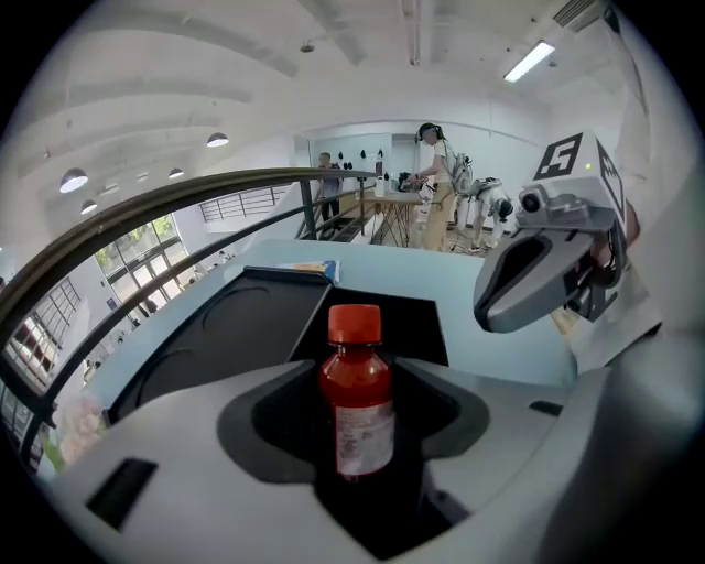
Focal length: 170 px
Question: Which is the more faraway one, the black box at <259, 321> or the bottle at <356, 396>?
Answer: black box

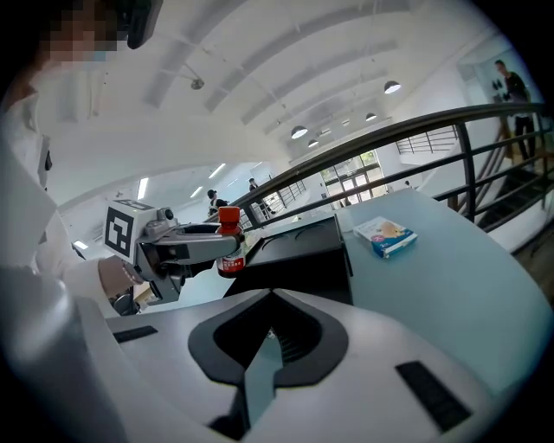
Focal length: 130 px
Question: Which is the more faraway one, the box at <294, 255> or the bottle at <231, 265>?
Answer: box

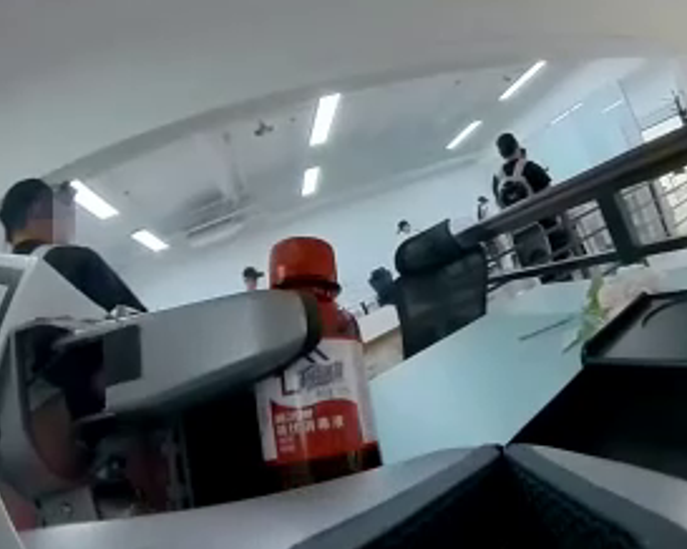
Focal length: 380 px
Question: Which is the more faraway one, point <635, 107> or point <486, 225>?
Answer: point <635, 107>

